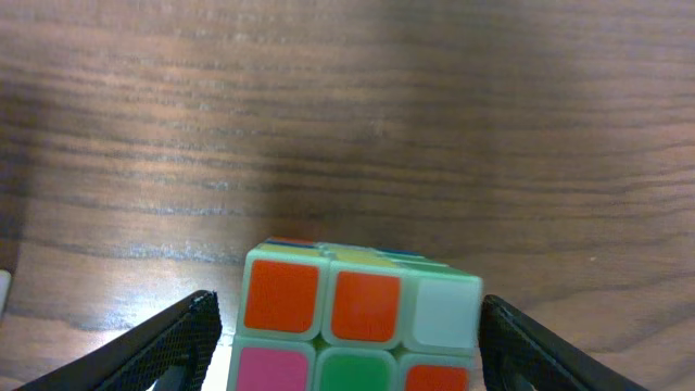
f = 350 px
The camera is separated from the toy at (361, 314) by eight centimetres.
